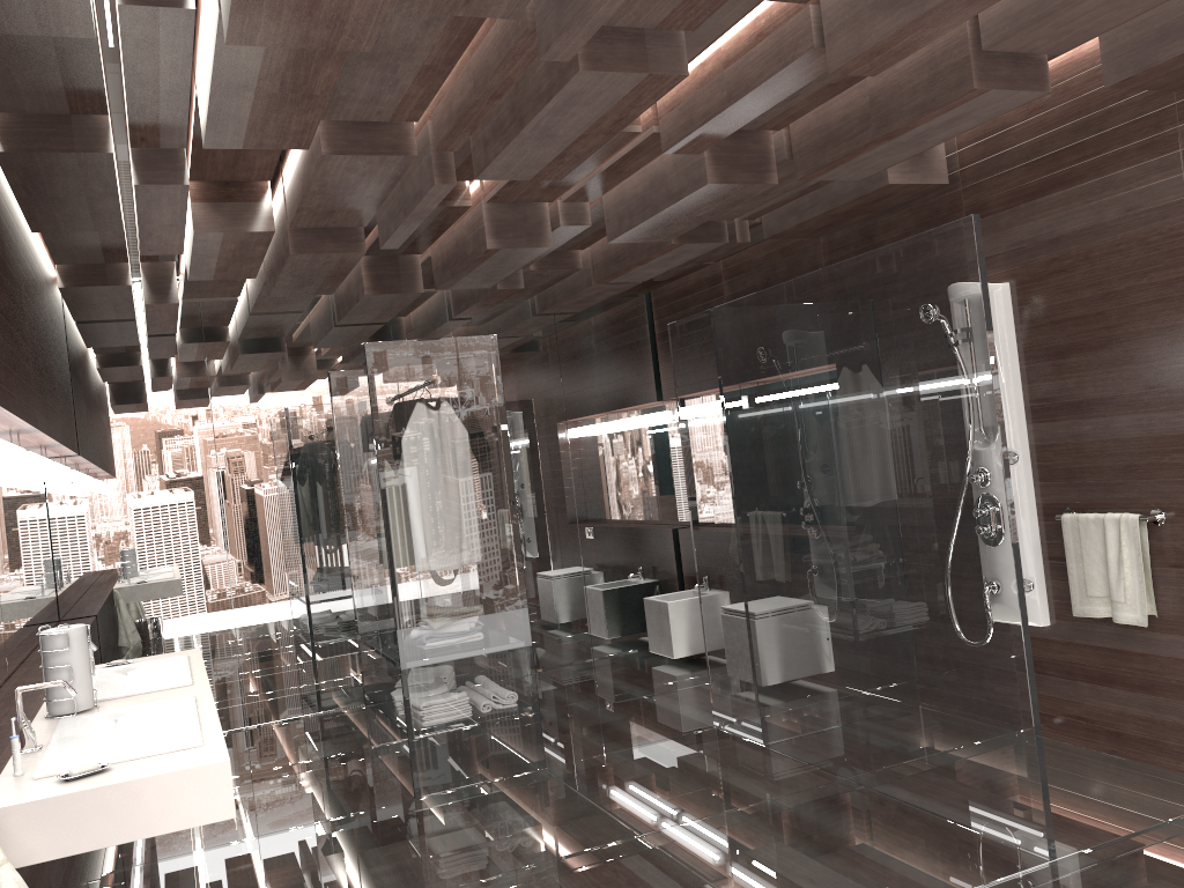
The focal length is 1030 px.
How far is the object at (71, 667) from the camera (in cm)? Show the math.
Edges: (63, 624), (73, 713)
Actual span ≈ 26.7 cm
Span in pixels = sqrt((73 - 63)^2 + (713 - 624)^2) = 90 px
Depth = focal length * actual span / span in pixels = 1030 * 26.7 / 90 = 305.6 cm
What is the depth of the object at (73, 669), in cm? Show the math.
Edges: (63, 624), (74, 713)
Actual span ≈ 26.6 cm
Span in pixels = sqrt((74 - 63)^2 + (713 - 624)^2) = 90 px
Depth = focal length * actual span / span in pixels = 1030 * 26.6 / 90 = 304.4 cm
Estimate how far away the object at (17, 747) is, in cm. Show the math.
Edges: (12, 717), (18, 776)
Actual span ≈ 13.7 cm
Span in pixels = sqrt((18 - 12)^2 + (776 - 717)^2) = 59 px
Depth = focal length * actual span / span in pixels = 1030 * 13.7 / 59 = 239.2 cm
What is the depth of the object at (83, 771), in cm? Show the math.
Edges: (57, 779), (109, 765)
Actual span ≈ 12.0 cm
Span in pixels = sqrt((109 - 57)^2 + (779 - 765)^2) = 54 px
Depth = focal length * actual span / span in pixels = 1030 * 12.0 / 54 = 228.9 cm
